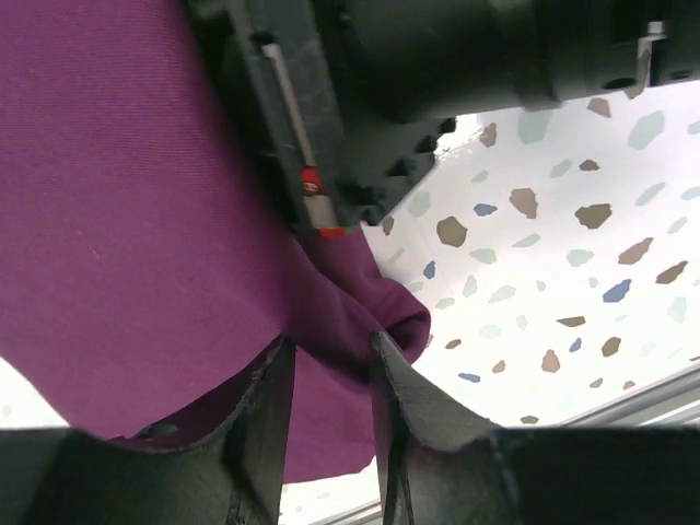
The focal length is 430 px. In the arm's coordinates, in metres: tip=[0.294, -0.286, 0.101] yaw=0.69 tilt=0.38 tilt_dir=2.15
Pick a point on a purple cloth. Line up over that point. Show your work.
Purple cloth: at (147, 281)
Going straight down, the gripper lands at: (333, 332)
Gap right in the image ≈ -0.076 m
Gap up in the image ≈ 0.003 m
Image right, in the arm's axes = (cos(yaw), sin(yaw)) = (cos(0.69), sin(0.69)) = (0.771, 0.637)
Image up, in the arm's axes = (-sin(yaw), cos(yaw)) = (-0.637, 0.771)
Move = gap right × image right + gap up × image up = -0.076 × (0.771, 0.637) + 0.003 × (-0.637, 0.771) = (-0.061, -0.046) m
Goal = tip + move = (0.294, -0.286) + (-0.061, -0.046) = (0.233, -0.332) m
Length of the move = √((-0.061)² + (-0.046)²) = 0.076 m
Lined up already (within 0.02 m)? 0.076 ≥ 0.02, so no
